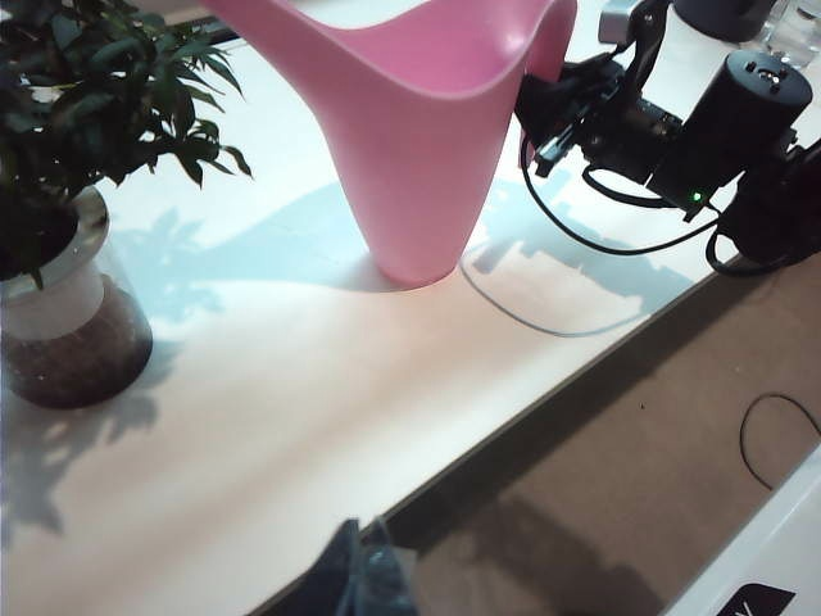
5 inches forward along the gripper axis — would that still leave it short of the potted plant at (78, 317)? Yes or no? Yes.
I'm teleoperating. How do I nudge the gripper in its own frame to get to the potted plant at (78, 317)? It's 215 millimetres left, 109 millimetres down and 263 millimetres forward in the gripper's frame.
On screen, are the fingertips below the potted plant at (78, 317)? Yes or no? Yes.
